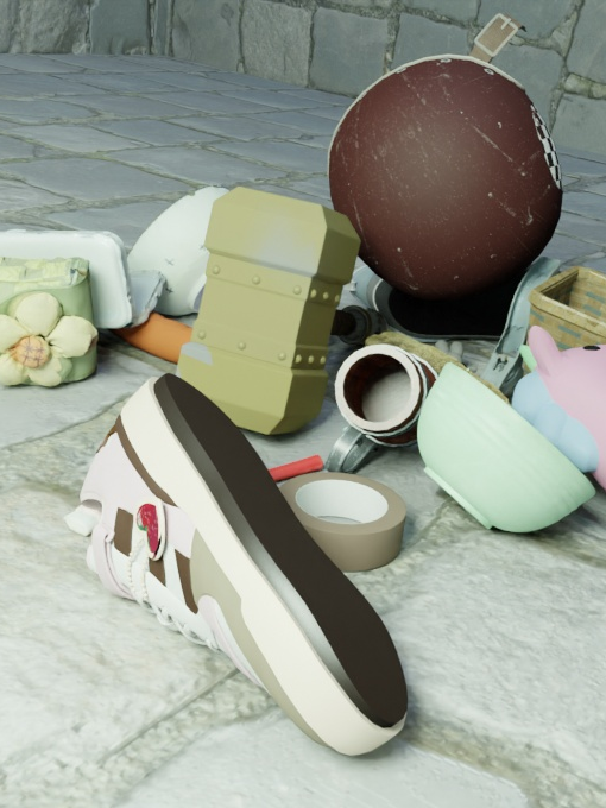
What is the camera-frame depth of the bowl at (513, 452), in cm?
82.1
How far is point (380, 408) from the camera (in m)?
0.844
